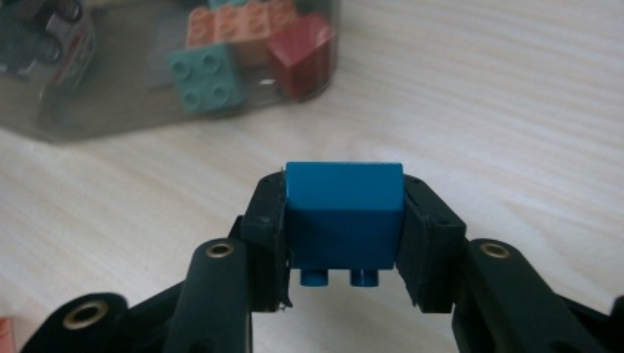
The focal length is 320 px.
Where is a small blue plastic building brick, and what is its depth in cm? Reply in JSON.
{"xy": [343, 194], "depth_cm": 8.7}
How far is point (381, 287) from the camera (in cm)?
14.5
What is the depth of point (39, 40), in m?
0.176
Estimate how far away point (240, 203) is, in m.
0.168
